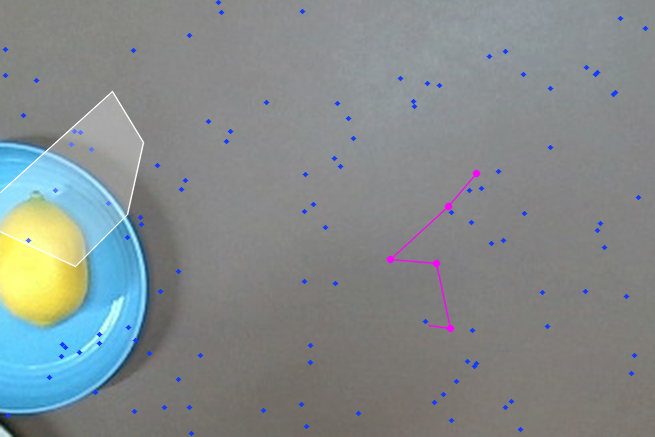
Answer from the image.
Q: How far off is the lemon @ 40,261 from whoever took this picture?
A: 51.3 cm
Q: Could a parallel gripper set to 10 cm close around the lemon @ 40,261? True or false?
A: true
